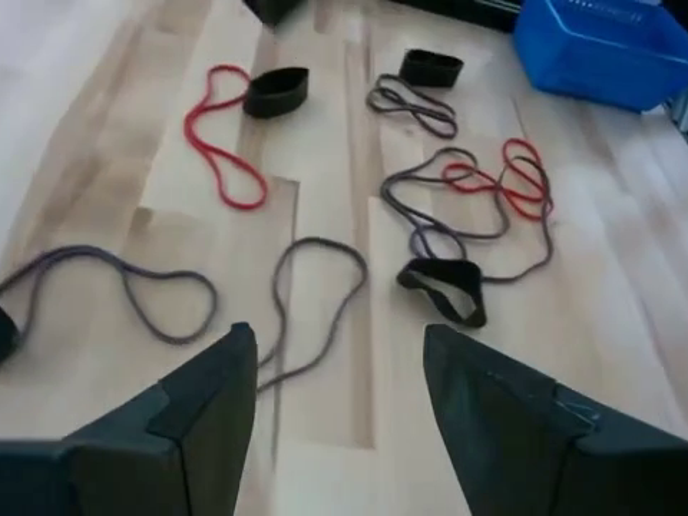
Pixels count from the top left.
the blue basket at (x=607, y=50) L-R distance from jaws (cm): right: 24
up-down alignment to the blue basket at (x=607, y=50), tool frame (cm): up: 9
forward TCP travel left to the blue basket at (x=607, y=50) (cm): 32
